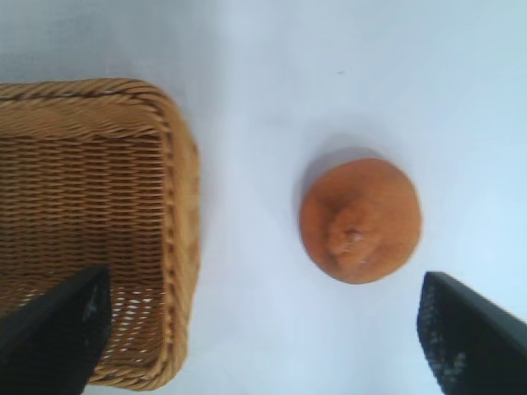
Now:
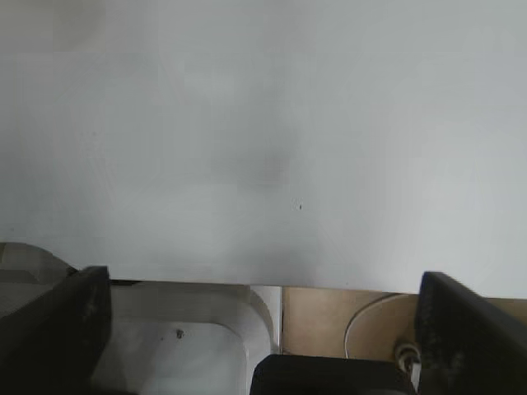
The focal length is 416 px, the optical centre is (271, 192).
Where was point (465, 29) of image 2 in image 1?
out of view
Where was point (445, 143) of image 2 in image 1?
out of view
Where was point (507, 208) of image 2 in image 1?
out of view
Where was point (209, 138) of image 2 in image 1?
out of view
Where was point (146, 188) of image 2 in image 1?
out of view
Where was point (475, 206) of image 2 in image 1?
out of view
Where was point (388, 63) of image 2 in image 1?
out of view
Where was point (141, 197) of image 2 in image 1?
out of view
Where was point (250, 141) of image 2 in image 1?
out of view
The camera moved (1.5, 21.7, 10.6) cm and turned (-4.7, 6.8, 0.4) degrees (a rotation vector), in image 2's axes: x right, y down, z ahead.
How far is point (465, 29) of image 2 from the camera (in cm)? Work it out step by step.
Same point in image 1: out of view, so can't triangulate
Depth by eye: about 24.5 cm
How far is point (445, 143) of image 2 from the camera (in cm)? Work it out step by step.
Same point in image 1: out of view, so can't triangulate
Depth by eye: about 27.0 cm
